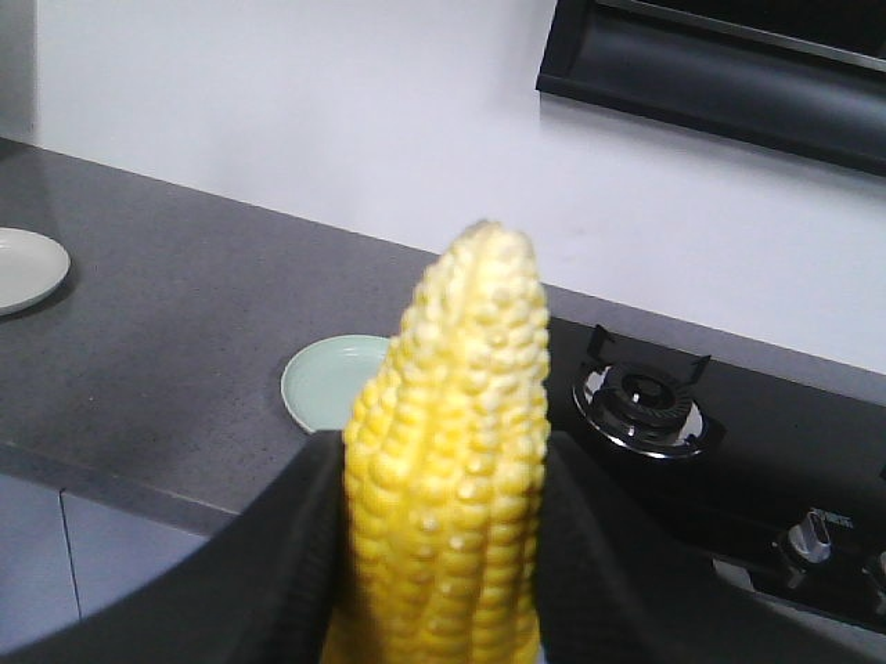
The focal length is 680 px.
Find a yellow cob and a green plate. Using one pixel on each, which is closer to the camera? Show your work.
Yellow cob: at (447, 429), depth: about 10.5 cm
Green plate: at (330, 370), depth: about 82.2 cm
Depths: 10.5 < 82.2
Answer: yellow cob
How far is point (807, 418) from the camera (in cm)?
92.6
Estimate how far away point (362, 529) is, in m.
0.106
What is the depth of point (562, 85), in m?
0.893
